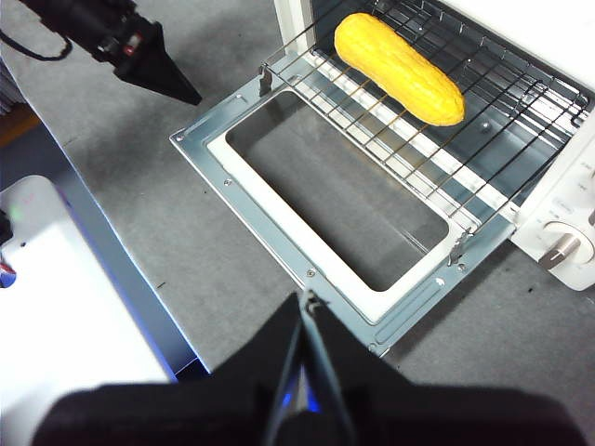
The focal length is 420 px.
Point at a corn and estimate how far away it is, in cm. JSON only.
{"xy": [397, 65], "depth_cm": 33.0}
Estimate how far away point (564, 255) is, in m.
0.282
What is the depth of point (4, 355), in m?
0.399
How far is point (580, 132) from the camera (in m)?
0.230
